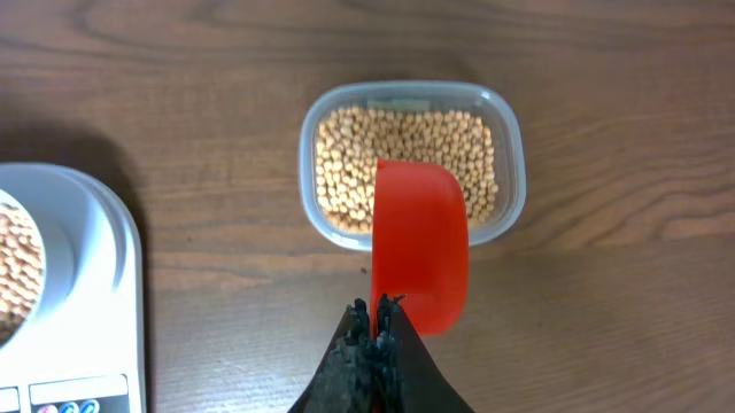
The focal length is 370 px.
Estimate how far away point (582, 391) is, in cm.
32.2
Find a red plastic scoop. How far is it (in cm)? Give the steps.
Pixel: (419, 221)
Opposite edges: (373, 246), (467, 249)
Size in pixels = √((467 − 373)² + (249 − 246)²) = 94 px
Actual size ≈ 2.9 cm
Depth = focal length × actual size / size in pixels = 370 × 2.9 / 94 = 11.4 cm
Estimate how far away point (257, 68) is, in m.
0.335
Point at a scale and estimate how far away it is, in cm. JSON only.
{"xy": [72, 367], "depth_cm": 26.9}
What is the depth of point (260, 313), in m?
0.306
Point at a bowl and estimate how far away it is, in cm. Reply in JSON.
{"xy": [402, 95], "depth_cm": 27.3}
